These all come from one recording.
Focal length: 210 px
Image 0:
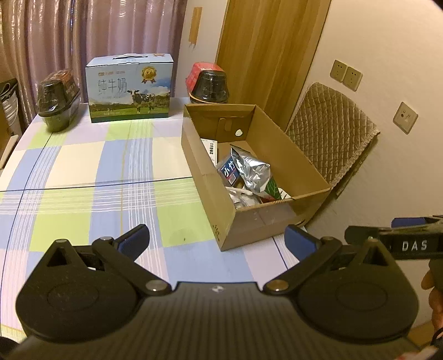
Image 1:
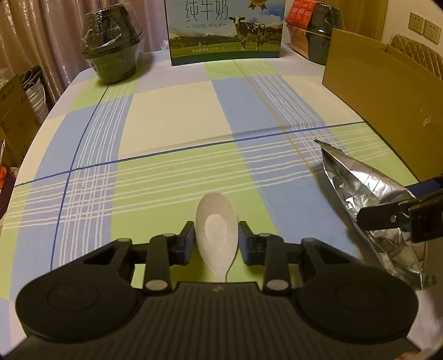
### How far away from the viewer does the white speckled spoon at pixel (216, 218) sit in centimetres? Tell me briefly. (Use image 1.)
Depth: 15.9 cm.

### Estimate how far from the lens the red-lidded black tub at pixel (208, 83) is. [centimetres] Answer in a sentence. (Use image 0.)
The red-lidded black tub at pixel (208, 83) sits about 59.2 cm away.

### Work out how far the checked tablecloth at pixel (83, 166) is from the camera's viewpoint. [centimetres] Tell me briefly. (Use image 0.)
Maybe 45.5 cm.

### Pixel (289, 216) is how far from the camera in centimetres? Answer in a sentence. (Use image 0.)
It's 36.5 cm away.

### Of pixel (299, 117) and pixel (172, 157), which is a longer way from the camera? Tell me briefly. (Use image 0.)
Looks like pixel (299, 117).

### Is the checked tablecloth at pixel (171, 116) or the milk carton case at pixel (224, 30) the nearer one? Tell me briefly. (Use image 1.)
the checked tablecloth

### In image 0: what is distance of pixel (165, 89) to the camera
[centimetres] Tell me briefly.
Roughly 59.7 cm.

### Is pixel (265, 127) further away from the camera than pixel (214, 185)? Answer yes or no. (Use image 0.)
yes

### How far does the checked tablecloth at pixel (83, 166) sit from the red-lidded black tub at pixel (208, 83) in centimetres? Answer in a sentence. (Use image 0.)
They're about 43.3 cm apart.

